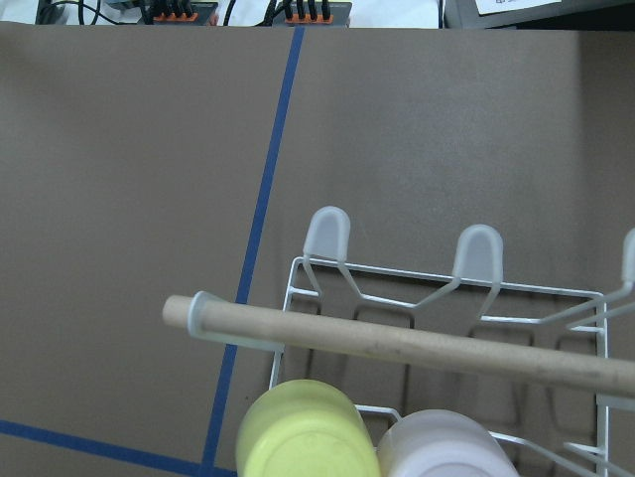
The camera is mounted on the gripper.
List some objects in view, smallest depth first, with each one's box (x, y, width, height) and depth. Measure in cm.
- green plastic cup: [236, 380, 144, 97], 18.9 cm
- white wire rack: [270, 208, 365, 269], 21.4 cm
- black electronic device: [272, 0, 80, 28], 53.9 cm

